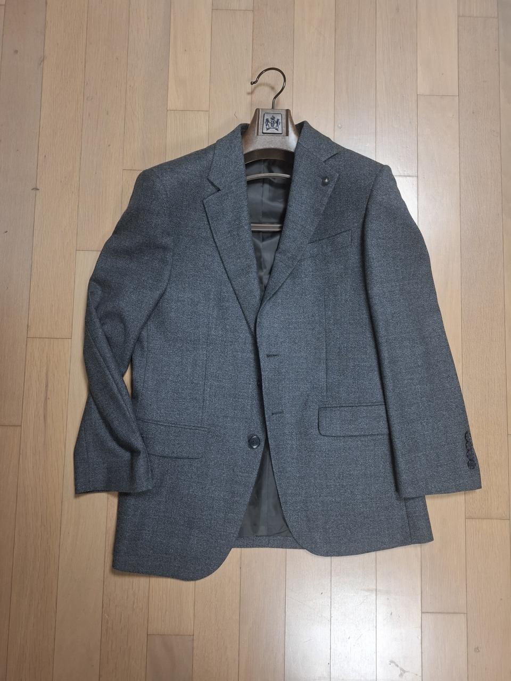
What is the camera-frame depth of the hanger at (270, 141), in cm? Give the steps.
Opposite edges: (280, 69), (255, 233)
Real span parallel to the image plane ≈ 28.1 cm
Span in pixels = sqrt((280 - 255)^2 + (233 - 69)^2) = 166 px
Focal length ≈ 450 px
Depth = focal length * real span / span in pixels = 450 * 28.1 / 166 = 76.2 cm
